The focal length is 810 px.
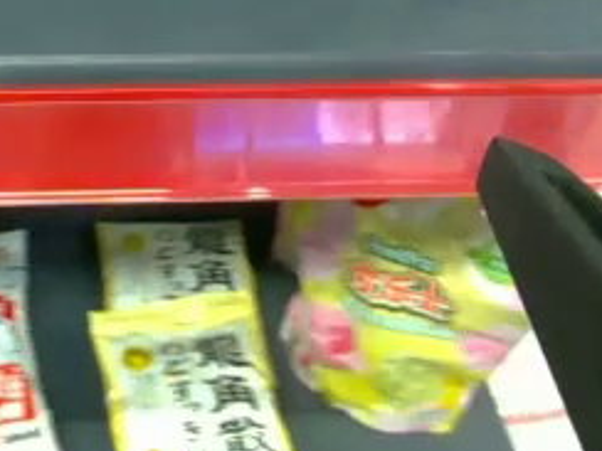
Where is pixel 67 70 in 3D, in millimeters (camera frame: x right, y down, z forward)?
(-73, -49, 244)

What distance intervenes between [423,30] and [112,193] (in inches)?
4.58

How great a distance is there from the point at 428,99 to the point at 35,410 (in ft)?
1.272

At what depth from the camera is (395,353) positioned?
22.94 inches

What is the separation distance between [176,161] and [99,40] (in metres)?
0.047

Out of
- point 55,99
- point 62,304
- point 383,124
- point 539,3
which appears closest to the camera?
point 55,99

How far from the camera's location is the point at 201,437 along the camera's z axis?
571mm

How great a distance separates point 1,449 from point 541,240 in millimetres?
476

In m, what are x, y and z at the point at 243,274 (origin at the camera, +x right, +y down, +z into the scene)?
(-0.051, 0.041, 0.679)

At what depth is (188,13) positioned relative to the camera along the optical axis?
0.274 metres

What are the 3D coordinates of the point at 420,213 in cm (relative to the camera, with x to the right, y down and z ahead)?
(7.3, -0.8, 56.5)

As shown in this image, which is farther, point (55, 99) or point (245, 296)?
point (245, 296)

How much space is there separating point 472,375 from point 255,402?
148 millimetres

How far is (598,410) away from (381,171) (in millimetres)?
169

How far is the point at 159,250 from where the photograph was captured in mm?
681

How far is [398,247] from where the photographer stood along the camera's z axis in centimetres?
55.9

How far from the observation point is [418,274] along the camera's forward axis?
1.810 feet

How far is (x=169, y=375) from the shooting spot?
0.596 metres

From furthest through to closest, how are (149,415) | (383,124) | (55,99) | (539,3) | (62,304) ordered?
(62,304), (149,415), (539,3), (383,124), (55,99)

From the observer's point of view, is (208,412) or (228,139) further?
(208,412)

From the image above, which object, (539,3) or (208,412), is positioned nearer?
(539,3)

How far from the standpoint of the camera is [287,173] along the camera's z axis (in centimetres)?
26.8

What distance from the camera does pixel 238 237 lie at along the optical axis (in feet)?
2.308
